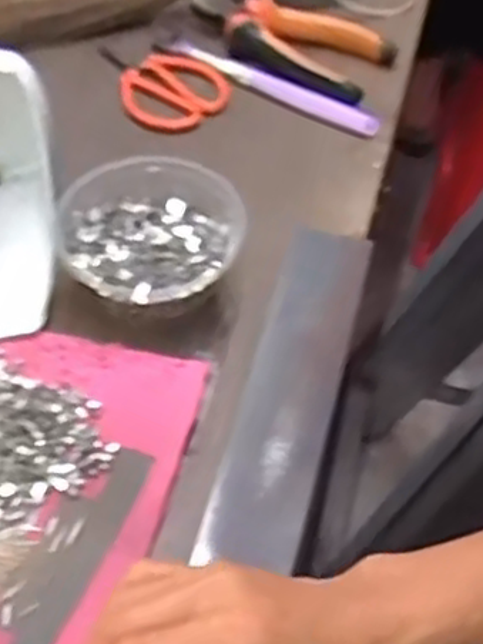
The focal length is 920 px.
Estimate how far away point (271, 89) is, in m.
0.645
